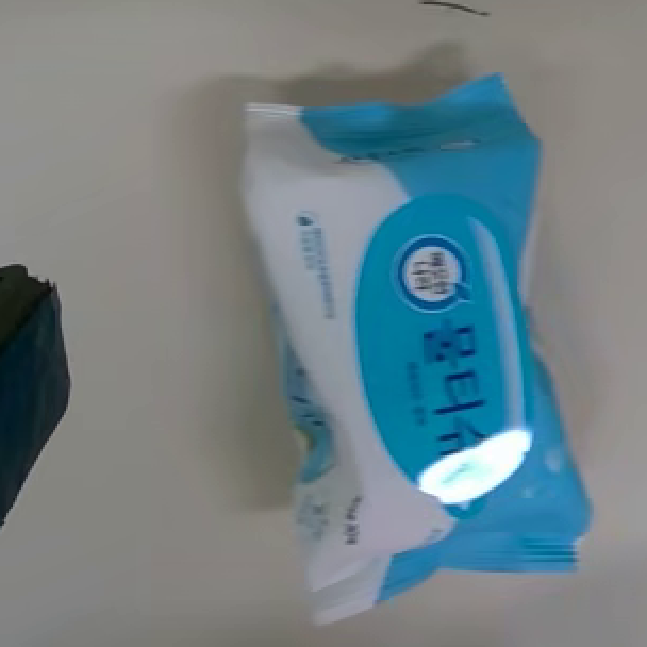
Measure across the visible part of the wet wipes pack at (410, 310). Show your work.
Actual size: about 13.2 cm
Endpoints: (383, 104), (445, 566)
Apparent size = sqrt((445 - 383)^2 + (566 - 104)^2) = 466 px
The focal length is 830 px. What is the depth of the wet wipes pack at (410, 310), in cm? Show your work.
Distance from the camera = focal length * actual size / apparent size = 830 * 13.2 / 466 = 23.5 cm
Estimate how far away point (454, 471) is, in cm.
20.9
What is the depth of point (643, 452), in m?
0.29
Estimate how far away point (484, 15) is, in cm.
26.9
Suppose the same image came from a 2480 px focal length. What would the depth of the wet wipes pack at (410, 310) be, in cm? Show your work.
Distance from the camera = focal length * actual size / apparent size = 2480 * 13.2 / 466 = 70.2 cm
